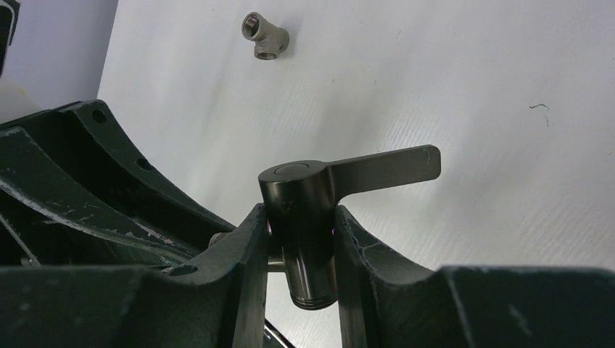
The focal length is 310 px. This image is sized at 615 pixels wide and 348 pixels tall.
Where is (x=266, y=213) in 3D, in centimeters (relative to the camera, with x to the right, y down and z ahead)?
(-1.7, 1.7, 13.7)

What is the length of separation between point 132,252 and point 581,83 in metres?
0.288

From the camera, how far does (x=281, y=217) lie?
0.130 metres

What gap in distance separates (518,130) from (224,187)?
305 millimetres

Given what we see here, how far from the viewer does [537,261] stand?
0.223 meters

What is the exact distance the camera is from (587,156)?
0.207 meters

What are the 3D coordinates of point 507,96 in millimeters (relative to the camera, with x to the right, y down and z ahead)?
(149, -58, 230)

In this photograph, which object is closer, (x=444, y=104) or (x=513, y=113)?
(x=513, y=113)

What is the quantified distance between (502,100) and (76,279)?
269 mm

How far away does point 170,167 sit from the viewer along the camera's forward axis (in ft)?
1.453

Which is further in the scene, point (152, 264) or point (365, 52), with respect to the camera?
point (365, 52)

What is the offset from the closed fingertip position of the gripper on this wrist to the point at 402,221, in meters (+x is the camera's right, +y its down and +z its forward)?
(0.086, 0.024, 0.123)

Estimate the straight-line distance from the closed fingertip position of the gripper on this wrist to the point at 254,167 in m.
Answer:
0.220

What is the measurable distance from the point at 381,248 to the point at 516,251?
0.194 meters

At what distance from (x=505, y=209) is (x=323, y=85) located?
190 millimetres

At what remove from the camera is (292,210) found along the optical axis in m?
0.127

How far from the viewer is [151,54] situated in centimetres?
46.1

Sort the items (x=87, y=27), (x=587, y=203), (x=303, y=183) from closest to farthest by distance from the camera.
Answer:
(x=303, y=183) < (x=587, y=203) < (x=87, y=27)

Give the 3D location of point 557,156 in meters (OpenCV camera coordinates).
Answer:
(0.174, -0.013, 0.215)

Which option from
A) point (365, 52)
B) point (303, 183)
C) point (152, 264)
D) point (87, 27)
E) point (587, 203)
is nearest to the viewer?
point (303, 183)

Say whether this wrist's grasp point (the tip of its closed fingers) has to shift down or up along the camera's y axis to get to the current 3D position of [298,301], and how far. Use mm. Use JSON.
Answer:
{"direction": "down", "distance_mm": 41}

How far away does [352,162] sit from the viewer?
0.441 ft

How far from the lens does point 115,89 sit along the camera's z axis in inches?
20.30

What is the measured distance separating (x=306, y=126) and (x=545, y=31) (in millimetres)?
204

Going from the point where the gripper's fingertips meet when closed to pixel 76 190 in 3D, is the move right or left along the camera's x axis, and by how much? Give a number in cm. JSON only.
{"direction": "left", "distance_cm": 9.7}

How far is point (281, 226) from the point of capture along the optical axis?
0.131m

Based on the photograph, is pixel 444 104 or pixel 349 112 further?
pixel 349 112
